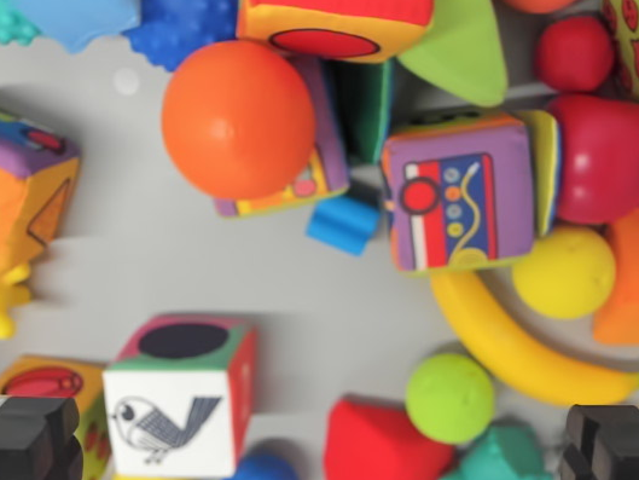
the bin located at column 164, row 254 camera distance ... 44.2 cm
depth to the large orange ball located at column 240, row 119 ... 26.3 cm
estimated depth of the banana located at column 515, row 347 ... 41.3 cm
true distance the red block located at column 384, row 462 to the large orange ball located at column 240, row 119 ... 27.7 cm
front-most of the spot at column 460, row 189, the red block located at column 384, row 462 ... The spot at column 460, row 189
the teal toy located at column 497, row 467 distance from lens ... 42.3 cm
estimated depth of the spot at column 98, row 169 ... 42.7 cm
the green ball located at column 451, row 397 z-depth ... 40.6 cm
